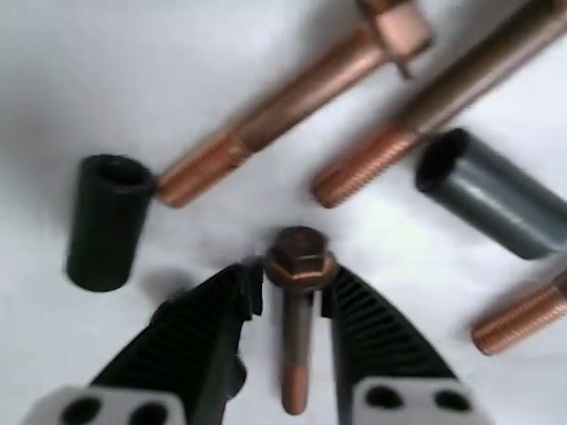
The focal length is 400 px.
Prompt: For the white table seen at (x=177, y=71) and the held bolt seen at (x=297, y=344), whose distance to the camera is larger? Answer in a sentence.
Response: I'd go with the held bolt.

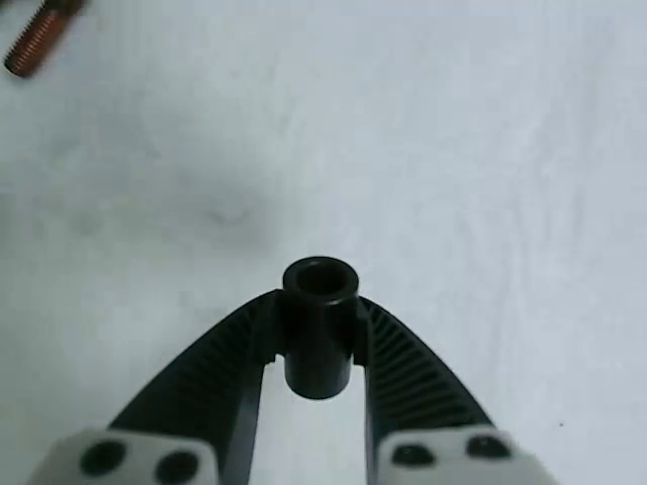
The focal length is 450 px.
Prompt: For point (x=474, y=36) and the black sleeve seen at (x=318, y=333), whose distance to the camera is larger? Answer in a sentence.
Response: I'd go with point (x=474, y=36).

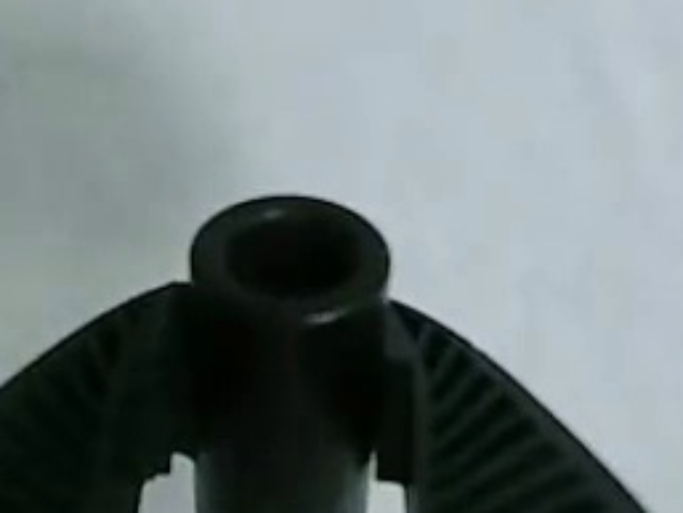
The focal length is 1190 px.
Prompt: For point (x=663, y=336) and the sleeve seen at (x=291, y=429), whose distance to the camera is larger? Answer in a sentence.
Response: I'd go with point (x=663, y=336).

